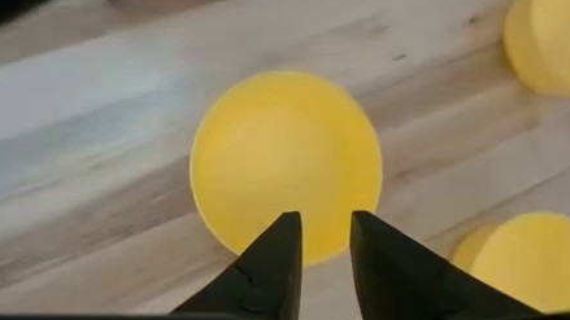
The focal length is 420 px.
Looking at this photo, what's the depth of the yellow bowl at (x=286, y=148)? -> 29.3 centimeters.
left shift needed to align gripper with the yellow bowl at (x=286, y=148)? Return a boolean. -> True
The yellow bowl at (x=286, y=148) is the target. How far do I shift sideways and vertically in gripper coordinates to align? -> Left: 1.4 centimeters, down: 3.7 centimeters.
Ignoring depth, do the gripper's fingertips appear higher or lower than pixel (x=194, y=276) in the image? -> Higher.
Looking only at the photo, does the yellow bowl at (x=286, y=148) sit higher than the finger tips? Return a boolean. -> True.
